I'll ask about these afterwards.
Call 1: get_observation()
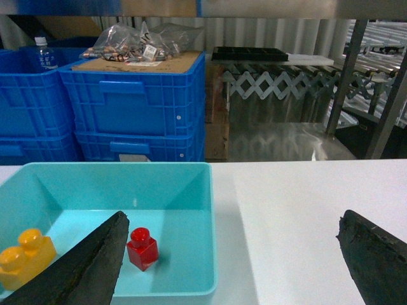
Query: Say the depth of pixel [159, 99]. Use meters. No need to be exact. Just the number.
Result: 0.61
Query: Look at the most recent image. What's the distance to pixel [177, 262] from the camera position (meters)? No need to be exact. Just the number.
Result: 0.38
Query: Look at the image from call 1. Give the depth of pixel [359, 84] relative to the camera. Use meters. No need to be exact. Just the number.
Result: 1.52
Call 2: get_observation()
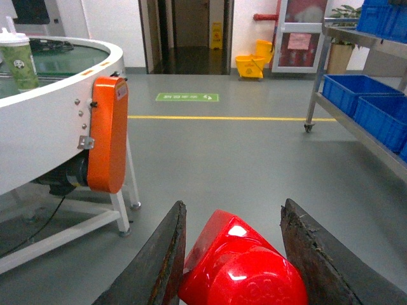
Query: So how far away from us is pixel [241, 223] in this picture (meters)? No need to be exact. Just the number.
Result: 0.08
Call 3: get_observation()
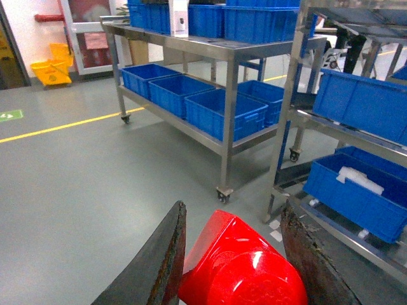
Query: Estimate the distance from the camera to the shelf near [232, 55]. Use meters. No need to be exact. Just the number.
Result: 1.09
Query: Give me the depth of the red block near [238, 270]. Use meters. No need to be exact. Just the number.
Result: 0.07
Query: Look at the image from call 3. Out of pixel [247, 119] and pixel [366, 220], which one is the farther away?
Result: pixel [247, 119]
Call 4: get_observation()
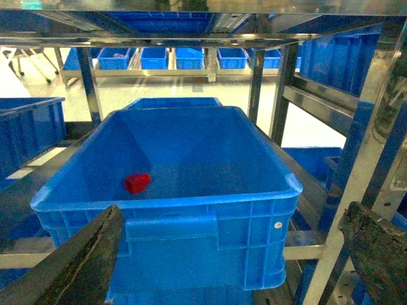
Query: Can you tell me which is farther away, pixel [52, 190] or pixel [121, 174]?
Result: pixel [121, 174]
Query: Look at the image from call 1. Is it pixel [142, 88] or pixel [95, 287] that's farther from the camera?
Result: pixel [142, 88]
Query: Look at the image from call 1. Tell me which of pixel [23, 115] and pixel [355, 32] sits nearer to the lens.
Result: pixel [23, 115]
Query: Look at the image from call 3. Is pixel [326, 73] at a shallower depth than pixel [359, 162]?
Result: yes
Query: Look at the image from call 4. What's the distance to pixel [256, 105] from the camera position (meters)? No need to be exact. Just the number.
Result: 1.11
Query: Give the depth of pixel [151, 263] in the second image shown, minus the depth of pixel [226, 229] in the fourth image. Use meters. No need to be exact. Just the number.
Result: -0.26
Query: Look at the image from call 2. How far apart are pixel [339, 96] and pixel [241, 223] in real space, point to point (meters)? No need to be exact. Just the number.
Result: 2.06
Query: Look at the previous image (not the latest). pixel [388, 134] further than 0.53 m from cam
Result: yes
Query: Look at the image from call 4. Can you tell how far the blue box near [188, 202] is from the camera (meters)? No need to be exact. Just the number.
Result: 0.30
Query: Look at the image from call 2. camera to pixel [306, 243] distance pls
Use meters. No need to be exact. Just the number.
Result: 0.08
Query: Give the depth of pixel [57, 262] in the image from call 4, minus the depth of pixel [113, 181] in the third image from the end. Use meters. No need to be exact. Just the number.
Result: -0.90
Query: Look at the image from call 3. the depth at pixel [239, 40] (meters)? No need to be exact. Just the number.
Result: 1.41
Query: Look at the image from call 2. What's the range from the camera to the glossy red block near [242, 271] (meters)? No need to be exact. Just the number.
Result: 0.07
